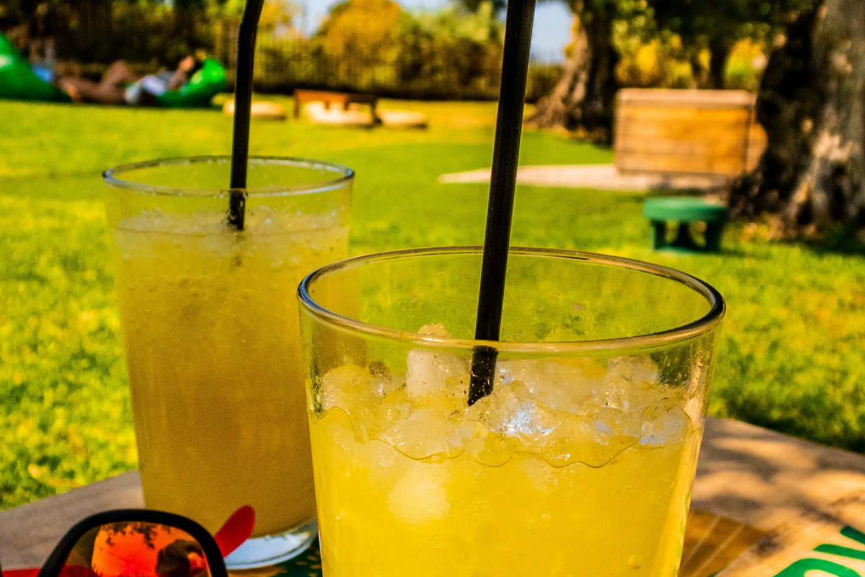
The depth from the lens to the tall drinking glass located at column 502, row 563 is 30cm.
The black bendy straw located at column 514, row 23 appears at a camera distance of 29cm.
